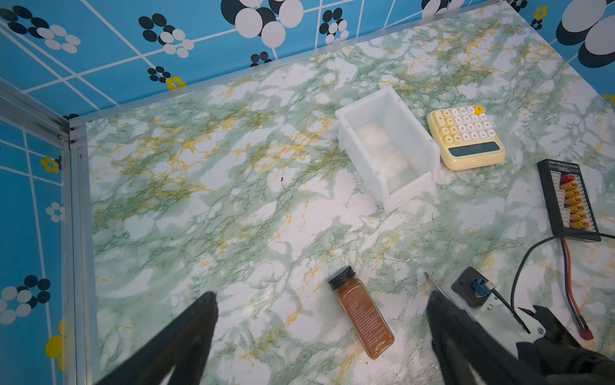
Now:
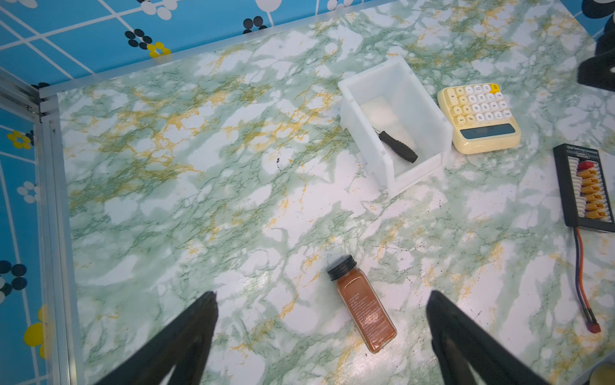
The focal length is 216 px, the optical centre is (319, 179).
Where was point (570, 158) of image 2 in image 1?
[552, 172]
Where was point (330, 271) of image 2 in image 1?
[330, 281]
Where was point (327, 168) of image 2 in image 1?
[327, 186]
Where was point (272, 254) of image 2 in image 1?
[277, 266]
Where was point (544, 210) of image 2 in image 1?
[532, 222]
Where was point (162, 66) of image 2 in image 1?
[178, 97]
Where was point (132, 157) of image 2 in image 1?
[150, 178]
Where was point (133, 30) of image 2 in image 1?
[154, 67]
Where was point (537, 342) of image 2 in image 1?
hidden
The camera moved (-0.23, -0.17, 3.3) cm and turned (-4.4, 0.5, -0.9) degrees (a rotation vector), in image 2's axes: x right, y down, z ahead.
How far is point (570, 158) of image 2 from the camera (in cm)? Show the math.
In image 1: (552, 172)
Lens distortion: small
With the camera's turn undone = (552, 172) rotated by (4.4, -0.5, 0.9) degrees = (549, 159)
Shift in x = 549 - 570 = -21 px
Pixels from centre = 549 - 319 = 230 px
Depth = (focal length * move right - pixels from centre * move ahead) / shift = (216 * (-0.23) - 230 * 3.3) / (-21) = (-49.68 - 759) / (-21) = -808.68 / (-21) = 38.5 cm
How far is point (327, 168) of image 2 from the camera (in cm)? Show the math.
In image 1: (327, 186)
Lens distortion: small
With the camera's turn undone = (327, 186) rotated by (4.4, -0.5, 0.9) degrees = (325, 170)
Shift in x = 325 - 327 = -2 px, too small to triangulate
Depth by eye: about 37.3 cm
